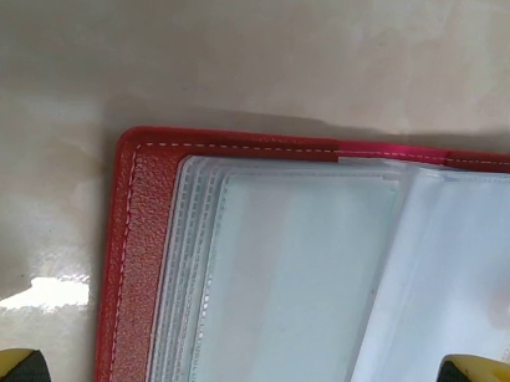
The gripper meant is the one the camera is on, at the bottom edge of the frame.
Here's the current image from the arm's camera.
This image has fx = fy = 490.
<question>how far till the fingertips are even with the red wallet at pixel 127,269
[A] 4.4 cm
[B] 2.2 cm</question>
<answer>[B]</answer>
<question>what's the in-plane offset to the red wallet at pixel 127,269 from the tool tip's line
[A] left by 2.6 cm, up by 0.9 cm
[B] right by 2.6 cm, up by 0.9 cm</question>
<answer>[A]</answer>
